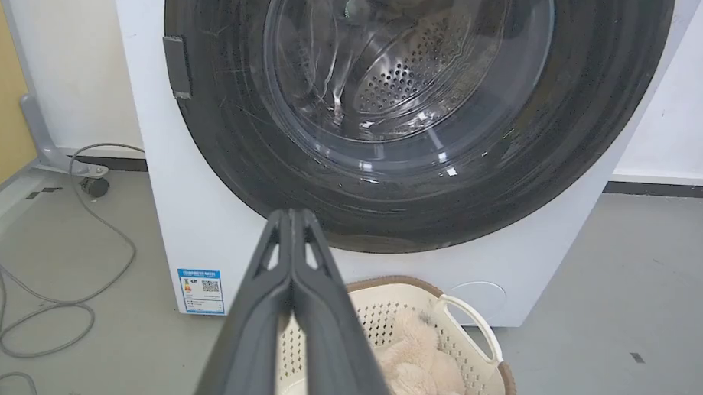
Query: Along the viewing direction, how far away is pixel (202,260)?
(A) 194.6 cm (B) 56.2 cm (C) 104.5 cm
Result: (B)
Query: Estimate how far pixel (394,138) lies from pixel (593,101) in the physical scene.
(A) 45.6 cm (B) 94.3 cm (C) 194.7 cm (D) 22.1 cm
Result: (D)
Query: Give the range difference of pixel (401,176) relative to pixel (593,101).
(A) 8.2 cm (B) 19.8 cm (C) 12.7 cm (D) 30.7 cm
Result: (A)
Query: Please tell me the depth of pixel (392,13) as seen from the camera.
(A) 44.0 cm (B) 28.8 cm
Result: (A)
